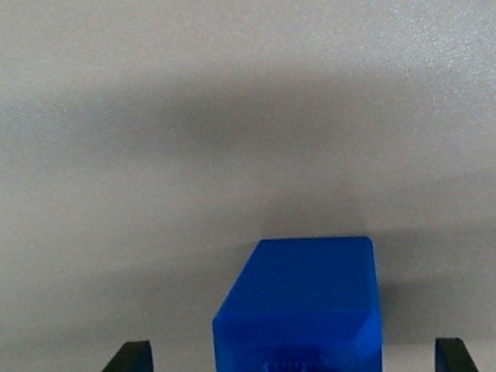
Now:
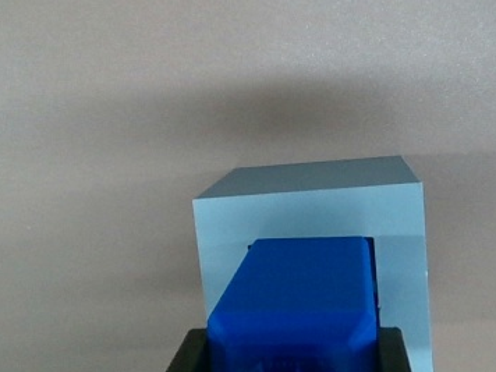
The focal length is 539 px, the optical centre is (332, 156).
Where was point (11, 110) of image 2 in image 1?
[291, 78]
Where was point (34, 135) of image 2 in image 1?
[323, 112]
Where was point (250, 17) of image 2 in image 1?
out of view
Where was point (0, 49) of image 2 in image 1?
out of view
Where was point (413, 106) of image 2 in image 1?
out of view
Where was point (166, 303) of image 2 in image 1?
out of view
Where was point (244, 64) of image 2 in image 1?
out of view
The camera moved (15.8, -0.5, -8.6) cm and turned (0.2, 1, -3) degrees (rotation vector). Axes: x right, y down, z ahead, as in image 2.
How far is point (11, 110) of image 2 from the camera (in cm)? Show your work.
In image 1: (291, 78)
Lens distortion: small
Corrected for the turn = (291, 78) rotated by (-0.2, -1, 3) degrees = (286, 78)
Disparity in x = 286 - 11 = 275 px
Pixels from centre = 286 - 332 = -46 px
Depth = (focal length · move right - pixels from centre · move ahead) / disparity = (539 · 15.8 - (-46) · (-8.6)) / 275 = (8516.2 - 395.6) / 275 = 8120.6 / 275 = 29.5 cm
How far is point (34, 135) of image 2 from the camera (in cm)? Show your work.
In image 1: (323, 112)
Lens distortion: small
Corrected for the turn = (323, 112) rotated by (-0.2, -1, 3) degrees = (316, 113)
Disparity in x = 316 - 34 = 282 px
Pixels from centre = 316 - 332 = -16 px
Depth = (focal length · move right - pixels from centre · move ahead) / disparity = (539 · 15.8 - (-16) · (-8.6)) / 282 = (8516.2 - 137.6) / 282 = 8378.6 / 282 = 29.7 cm
